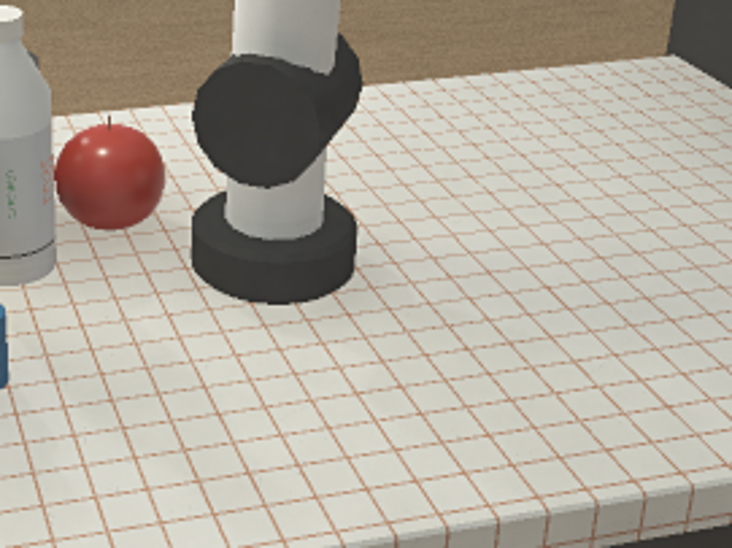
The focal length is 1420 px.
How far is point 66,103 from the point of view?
284.0 centimetres

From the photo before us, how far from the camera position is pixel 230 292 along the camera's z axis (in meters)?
0.859

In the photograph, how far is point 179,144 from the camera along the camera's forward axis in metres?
1.055

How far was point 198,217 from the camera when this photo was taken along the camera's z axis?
87.8cm

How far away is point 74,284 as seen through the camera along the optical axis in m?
0.863

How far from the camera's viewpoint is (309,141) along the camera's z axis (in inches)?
31.74
